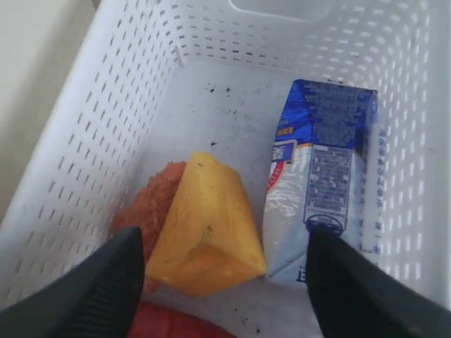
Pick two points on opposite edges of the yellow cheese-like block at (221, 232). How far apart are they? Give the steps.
Real span: about 4.7 cm
Edges: (169, 212), (261, 248)
Apparent span = sqrt((261 - 169)^2 + (248 - 212)^2) = 99 px
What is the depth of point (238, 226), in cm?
15.9
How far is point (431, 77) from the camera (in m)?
0.14
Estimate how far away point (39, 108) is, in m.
0.17
